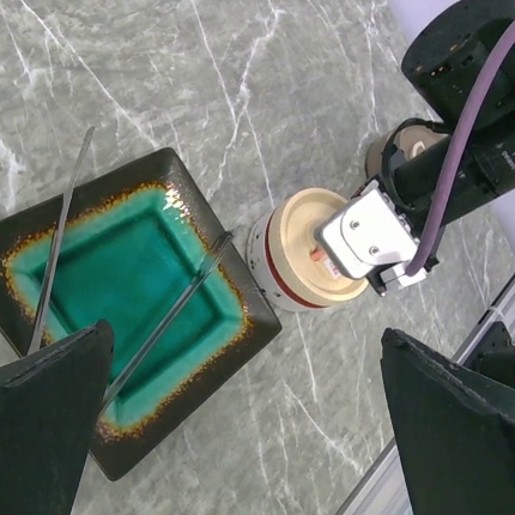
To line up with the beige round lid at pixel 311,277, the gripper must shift right.
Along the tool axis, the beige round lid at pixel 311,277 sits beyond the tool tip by 20.0 cm.
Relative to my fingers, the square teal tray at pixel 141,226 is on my left.
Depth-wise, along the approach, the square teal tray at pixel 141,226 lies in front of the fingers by 21.6 cm.
